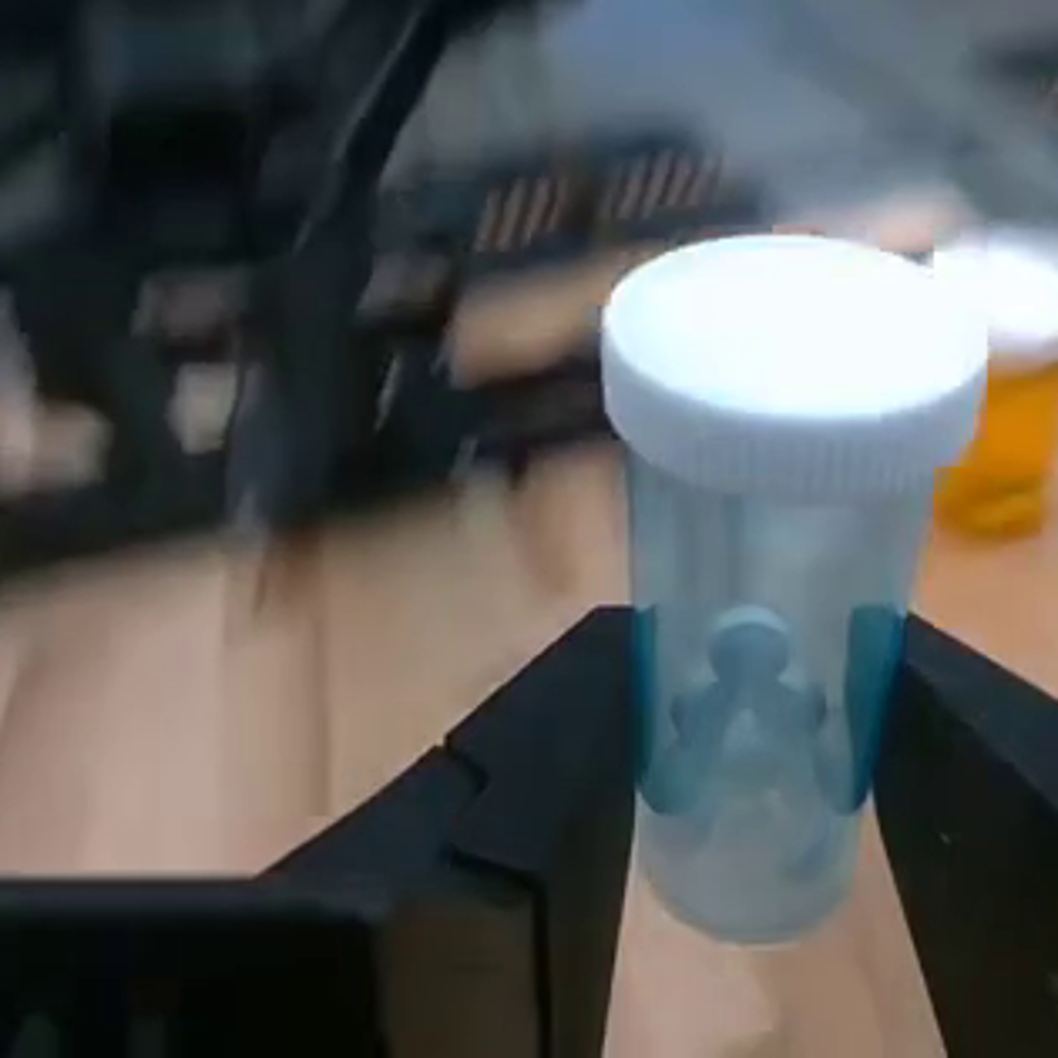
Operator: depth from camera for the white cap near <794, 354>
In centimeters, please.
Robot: 7.9 centimeters.
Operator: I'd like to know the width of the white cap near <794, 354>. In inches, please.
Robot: 1.1 inches.
